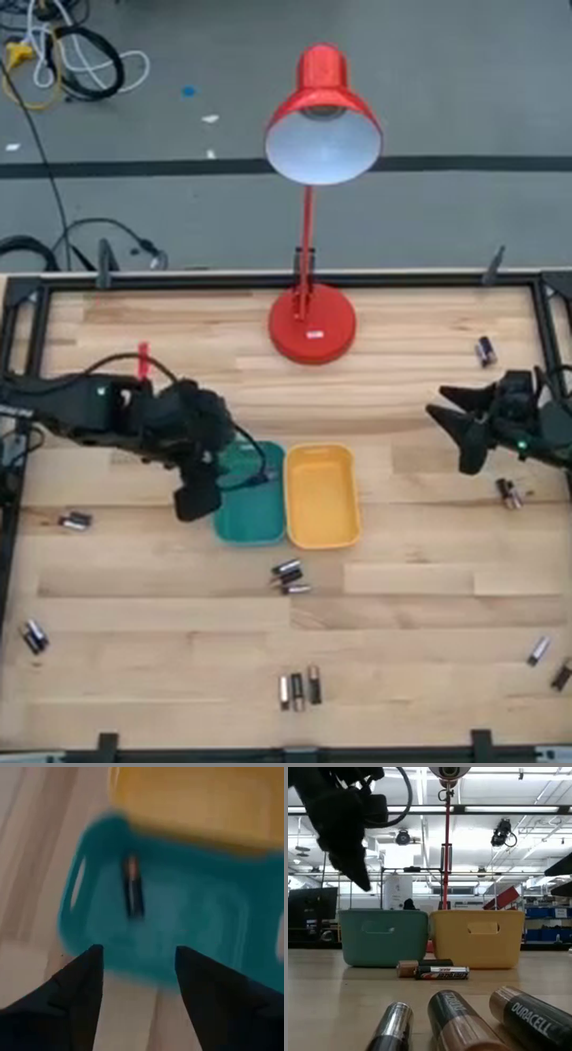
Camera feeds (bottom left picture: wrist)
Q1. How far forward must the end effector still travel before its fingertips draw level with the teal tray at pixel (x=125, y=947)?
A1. 8.9 cm along the approach axis.

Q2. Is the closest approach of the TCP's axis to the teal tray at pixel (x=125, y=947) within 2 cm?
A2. No

